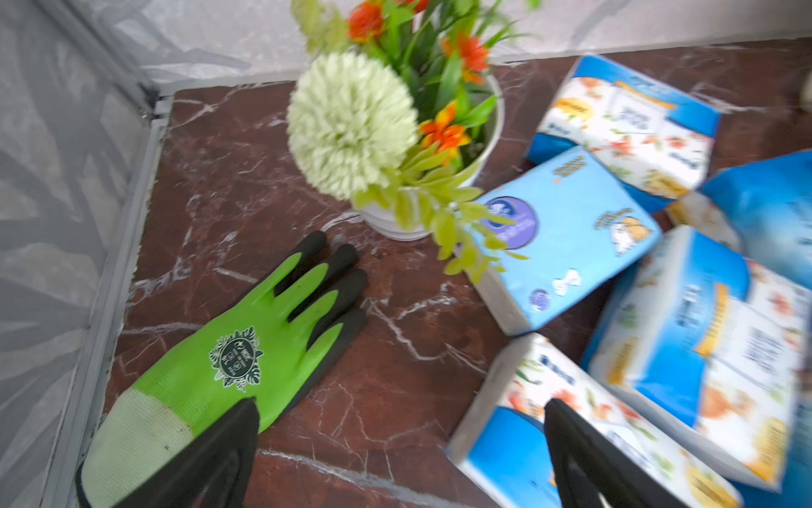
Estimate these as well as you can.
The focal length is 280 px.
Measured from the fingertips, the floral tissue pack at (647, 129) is 11.6 in away.
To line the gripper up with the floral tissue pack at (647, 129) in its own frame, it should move 8.2 in to the right and 2.6 in up.
